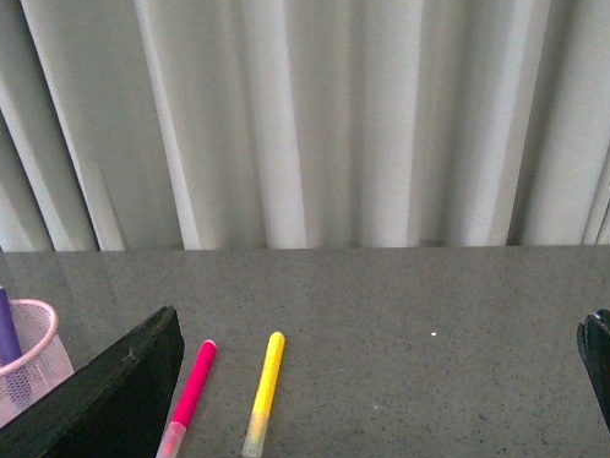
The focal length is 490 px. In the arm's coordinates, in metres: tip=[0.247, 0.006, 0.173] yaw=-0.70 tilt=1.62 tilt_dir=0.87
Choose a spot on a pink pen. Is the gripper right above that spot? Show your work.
Pink pen: pixel (189, 403)
Spot straight below the gripper: below the picture
Gap right in the picture: about -0.141 m
Gap up in the picture: about 0.221 m
Picture right, in the arm's axes = (cos(yaw), sin(yaw)) = (cos(-0.70), sin(-0.70)) = (0.765, -0.644)
Picture up, in the arm's axes = (-sin(yaw), cos(yaw)) = (0.644, 0.765)
Move = gap right * picture right + gap up * picture up = -0.141 * (0.765, -0.644) + 0.221 * (0.644, 0.765) = (0.034, 0.260) m
Target = tip + move = (0.247, 0.006) + (0.034, 0.260) = (0.281, 0.266) m
Distance to move = sqrt(0.034^2 + 0.260^2) = 0.262 m
Lined up (within 0.02 m)? 0.262 >= 0.02, so no
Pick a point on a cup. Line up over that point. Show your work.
Cup: pixel (9, 370)
Spot straight below the gripper: below the picture
Gap right in the picture: about -0.244 m
Gap up in the picture: about 0.175 m
Picture right, in the arm's axes = (cos(yaw), sin(yaw)) = (cos(-0.70), sin(-0.70)) = (0.765, -0.644)
Picture up, in the arm's axes = (-sin(yaw), cos(yaw)) = (0.644, 0.765)
Move = gap right * picture right + gap up * picture up = -0.244 * (0.765, -0.644) + 0.175 * (0.644, 0.765) = (-0.074, 0.291) m
Target = tip + move = (0.247, 0.006) + (-0.074, 0.291) = (0.173, 0.297) m
Distance to move = sqrt((-0.074)^2 + 0.291^2) = 0.300 m
Lined up to begin with (within 0.02 m)? 0.300 >= 0.02, so no
